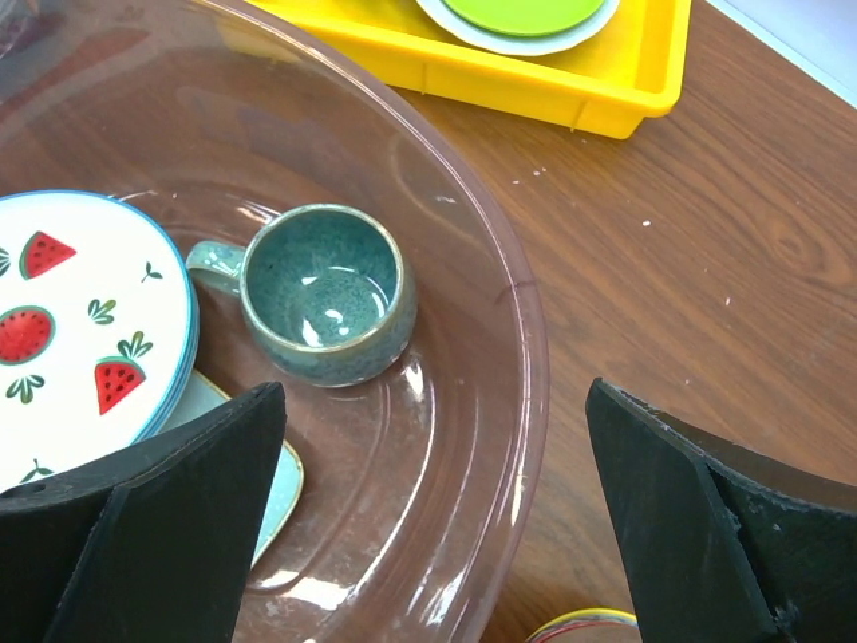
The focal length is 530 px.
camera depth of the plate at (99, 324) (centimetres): 32.6
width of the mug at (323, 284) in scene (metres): 0.109
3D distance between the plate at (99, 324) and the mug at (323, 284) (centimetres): 14.1
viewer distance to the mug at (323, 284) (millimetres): 374
